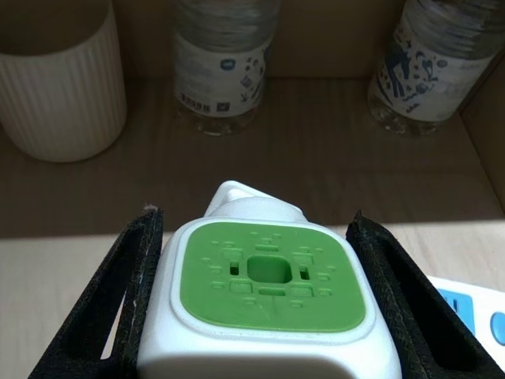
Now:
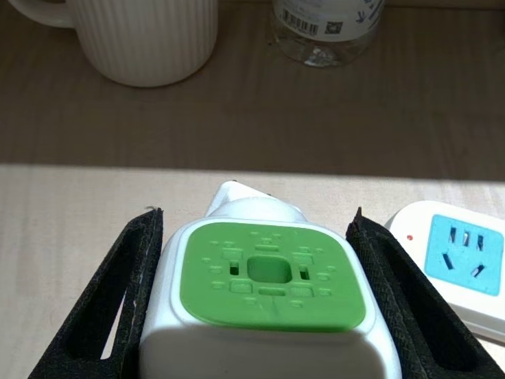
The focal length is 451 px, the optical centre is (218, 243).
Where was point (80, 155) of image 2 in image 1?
[9, 228]
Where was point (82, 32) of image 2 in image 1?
[4, 114]
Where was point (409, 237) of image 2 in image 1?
hidden
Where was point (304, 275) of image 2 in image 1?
on the gripper
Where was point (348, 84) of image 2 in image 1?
[242, 148]
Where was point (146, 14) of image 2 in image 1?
[60, 107]
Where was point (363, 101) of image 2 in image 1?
[255, 162]
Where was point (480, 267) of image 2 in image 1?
hidden
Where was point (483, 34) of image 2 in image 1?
[349, 99]
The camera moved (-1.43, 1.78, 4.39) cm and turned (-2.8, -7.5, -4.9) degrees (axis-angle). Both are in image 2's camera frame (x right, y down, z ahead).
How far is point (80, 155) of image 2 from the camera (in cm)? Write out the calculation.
Match in image 1: (9, 228)
Lens distortion: small
Without the rotation = (9, 228) rotated by (2.8, 7.5, 4.9) degrees = (79, 193)
Disparity in y = 193 - 155 = 38 px
Pixels from centre = 193 - 243 = -50 px
Depth = (focal length * move down - pixels from centre * move ahead) / disparity = (451 * 1.78 - (-50) * 4.39) / 38 = (802.78 - (-219.5)) / 38 = 1022.28 / 38 = 26.9 cm
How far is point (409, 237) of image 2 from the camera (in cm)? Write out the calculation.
Match in image 1: hidden, so can't triangulate
Depth ~ 20.8 cm
